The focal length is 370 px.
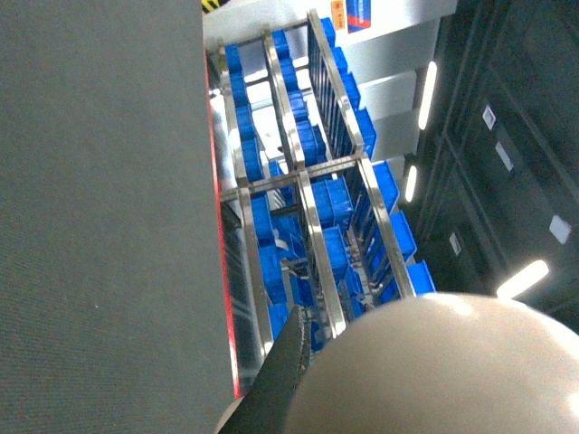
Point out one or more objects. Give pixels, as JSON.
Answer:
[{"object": "steel shelf rack", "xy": [308, 208]}]

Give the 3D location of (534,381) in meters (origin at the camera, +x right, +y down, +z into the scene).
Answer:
(0.042, 0.027, 0.064)

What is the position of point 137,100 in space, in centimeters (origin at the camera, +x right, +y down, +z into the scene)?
(-22.7, -17.8, 50.7)

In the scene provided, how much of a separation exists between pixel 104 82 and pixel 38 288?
0.903 ft

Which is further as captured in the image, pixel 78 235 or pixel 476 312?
pixel 78 235

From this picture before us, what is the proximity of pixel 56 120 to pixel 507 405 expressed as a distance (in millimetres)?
387

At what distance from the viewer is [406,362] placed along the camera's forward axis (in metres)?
0.073

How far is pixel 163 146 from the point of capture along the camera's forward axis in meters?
0.564

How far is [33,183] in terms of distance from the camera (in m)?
0.280

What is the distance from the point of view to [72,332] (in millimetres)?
285

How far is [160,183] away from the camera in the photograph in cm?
52.3

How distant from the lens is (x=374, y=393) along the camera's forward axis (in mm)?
71

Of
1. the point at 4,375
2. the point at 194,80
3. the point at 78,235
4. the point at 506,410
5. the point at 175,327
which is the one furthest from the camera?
the point at 194,80

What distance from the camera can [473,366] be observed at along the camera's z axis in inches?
2.71

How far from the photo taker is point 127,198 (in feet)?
1.366

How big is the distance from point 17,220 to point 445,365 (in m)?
0.299

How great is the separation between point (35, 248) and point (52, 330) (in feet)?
0.205

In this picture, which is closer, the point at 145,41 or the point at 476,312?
the point at 476,312
